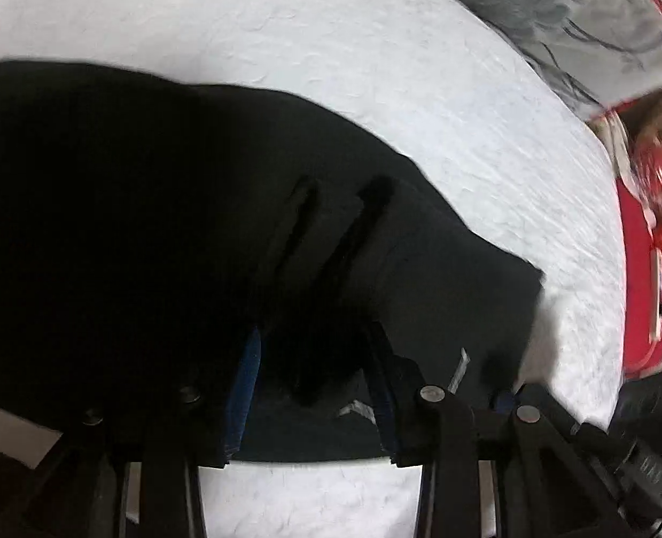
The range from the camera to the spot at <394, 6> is 205 mm.
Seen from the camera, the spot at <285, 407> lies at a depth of 129 mm.
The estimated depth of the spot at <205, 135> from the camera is 117 mm.
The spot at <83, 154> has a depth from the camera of 92 mm.
